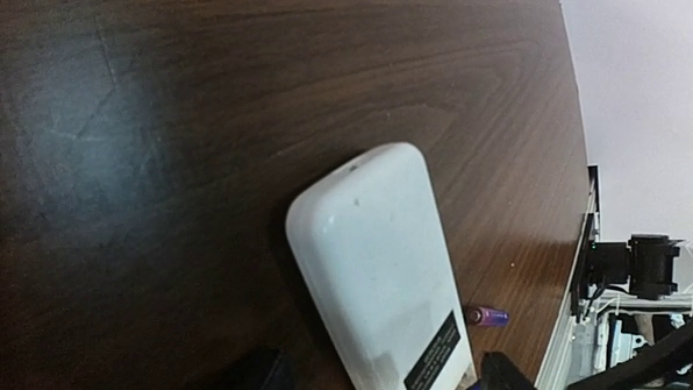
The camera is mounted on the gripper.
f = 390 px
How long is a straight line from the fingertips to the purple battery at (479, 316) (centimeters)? 10.5cm
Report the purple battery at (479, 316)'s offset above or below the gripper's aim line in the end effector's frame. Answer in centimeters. 5.7cm down
